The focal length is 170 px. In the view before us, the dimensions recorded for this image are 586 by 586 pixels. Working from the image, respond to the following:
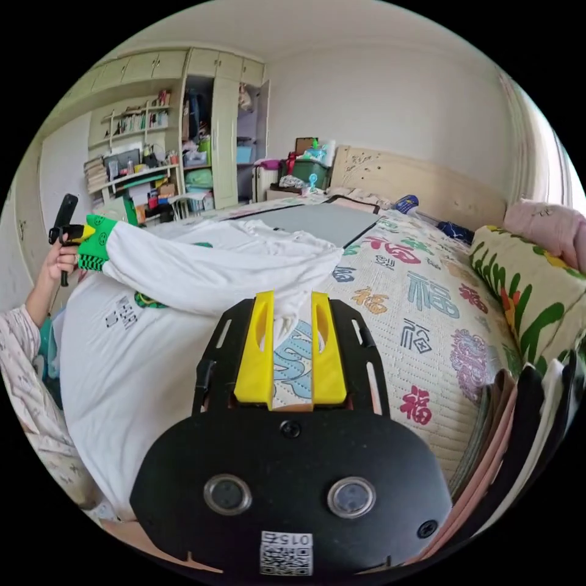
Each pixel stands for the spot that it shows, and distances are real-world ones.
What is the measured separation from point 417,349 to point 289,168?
2865mm

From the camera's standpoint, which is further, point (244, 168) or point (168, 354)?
point (244, 168)

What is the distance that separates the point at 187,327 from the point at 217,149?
11.563ft

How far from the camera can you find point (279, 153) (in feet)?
8.320

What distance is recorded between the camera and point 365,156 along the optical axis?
1.842m

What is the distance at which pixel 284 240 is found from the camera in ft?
1.880

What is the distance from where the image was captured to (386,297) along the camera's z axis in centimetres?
39.3

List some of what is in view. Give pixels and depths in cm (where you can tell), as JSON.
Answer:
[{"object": "sleeve", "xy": [207, 269]}, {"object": "bed", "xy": [428, 317], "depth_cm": 34.4}]

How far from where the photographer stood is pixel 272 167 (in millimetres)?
2392

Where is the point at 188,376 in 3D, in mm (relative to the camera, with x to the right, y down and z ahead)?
(-151, 115, 207)

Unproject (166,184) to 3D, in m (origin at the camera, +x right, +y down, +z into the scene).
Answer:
(-2.238, -1.994, 2.170)

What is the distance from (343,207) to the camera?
4.600 feet

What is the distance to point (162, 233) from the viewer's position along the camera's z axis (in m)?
0.703

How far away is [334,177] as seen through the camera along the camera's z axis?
2.227 meters

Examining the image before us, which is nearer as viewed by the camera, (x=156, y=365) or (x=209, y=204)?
(x=156, y=365)

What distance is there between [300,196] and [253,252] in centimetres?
177.1

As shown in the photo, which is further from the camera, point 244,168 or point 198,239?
point 244,168

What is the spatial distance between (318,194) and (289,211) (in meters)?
1.316
